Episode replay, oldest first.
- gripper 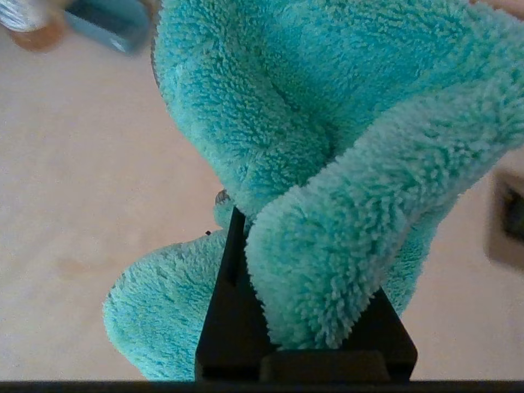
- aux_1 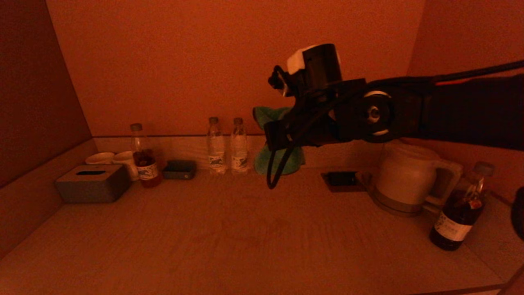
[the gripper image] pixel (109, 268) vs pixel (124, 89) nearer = pixel (109, 268)
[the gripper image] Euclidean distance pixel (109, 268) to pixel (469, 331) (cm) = 37.7
